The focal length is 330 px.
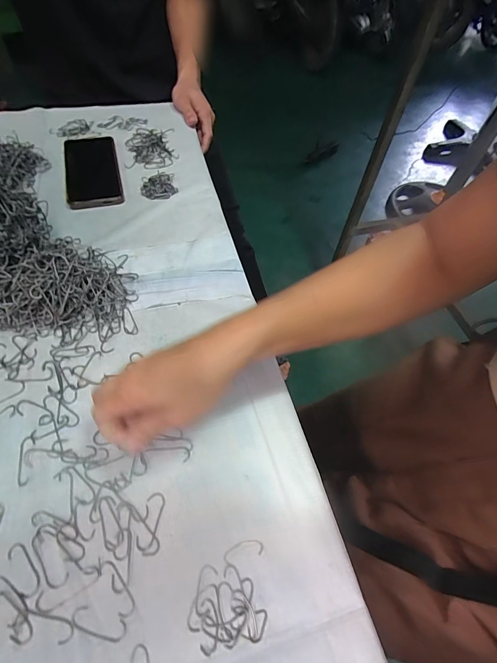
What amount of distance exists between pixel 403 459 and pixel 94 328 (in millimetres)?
369

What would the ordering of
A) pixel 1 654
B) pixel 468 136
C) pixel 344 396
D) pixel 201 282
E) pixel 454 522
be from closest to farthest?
pixel 1 654
pixel 454 522
pixel 201 282
pixel 344 396
pixel 468 136

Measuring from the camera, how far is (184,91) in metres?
0.661

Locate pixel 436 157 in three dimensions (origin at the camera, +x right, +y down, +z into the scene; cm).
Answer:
(121.6, -111.1, 230.6)

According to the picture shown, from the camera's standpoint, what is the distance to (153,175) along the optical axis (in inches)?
20.91

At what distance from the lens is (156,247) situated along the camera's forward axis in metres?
0.454

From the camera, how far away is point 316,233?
1808 mm

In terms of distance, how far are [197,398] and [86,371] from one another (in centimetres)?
17.6

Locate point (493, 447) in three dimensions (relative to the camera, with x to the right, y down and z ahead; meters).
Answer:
(0.207, 0.099, 0.278)

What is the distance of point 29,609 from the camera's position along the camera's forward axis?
222mm

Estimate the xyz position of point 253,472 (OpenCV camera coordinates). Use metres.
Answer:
(0.005, 0.129, 0.293)

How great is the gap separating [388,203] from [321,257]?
0.565 meters

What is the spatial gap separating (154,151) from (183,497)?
54.9 centimetres

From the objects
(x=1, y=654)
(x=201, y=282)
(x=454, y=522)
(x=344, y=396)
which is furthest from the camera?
(x=344, y=396)

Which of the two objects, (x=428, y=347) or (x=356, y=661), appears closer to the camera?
(x=356, y=661)

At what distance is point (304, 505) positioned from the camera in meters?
0.277

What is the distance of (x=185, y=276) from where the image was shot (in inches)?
16.78

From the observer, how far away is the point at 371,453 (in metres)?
0.408

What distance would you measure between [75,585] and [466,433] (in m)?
0.351

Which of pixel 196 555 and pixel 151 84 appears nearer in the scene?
pixel 196 555

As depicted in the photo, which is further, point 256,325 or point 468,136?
point 468,136

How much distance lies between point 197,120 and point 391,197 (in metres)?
1.657

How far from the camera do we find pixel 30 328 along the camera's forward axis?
0.359 m
